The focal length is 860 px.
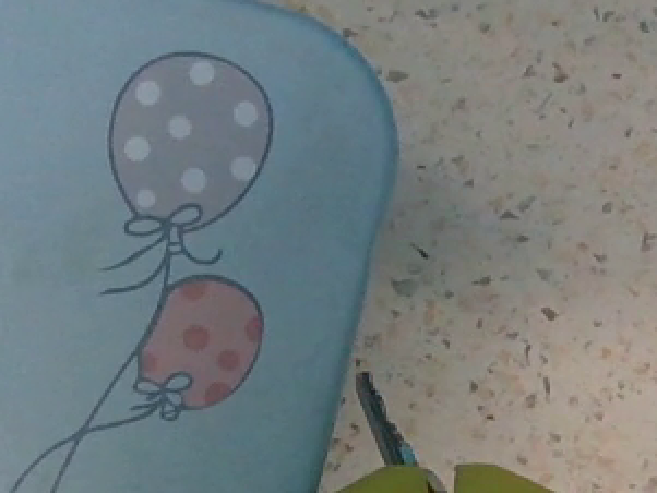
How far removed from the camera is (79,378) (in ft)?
0.274

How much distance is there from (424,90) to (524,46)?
0.021 metres

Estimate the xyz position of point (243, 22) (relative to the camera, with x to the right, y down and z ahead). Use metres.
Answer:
(-0.008, -0.022, 0.084)

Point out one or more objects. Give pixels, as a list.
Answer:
- key (385, 424)

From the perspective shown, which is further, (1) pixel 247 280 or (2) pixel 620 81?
(2) pixel 620 81

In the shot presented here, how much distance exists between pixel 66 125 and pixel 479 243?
9.2 cm

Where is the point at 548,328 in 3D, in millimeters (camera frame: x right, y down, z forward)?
(41, 15, 158)

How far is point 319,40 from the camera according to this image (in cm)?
8.4

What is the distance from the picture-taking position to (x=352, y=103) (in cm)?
8.4

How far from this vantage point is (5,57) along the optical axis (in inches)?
3.32

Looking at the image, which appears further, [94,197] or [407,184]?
[407,184]

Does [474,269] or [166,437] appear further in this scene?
[474,269]

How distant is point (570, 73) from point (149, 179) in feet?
0.324

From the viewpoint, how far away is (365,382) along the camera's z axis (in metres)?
0.157

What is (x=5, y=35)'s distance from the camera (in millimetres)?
84

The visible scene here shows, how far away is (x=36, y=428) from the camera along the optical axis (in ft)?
0.276

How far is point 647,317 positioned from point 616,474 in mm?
30

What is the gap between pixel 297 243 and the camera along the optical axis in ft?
0.273
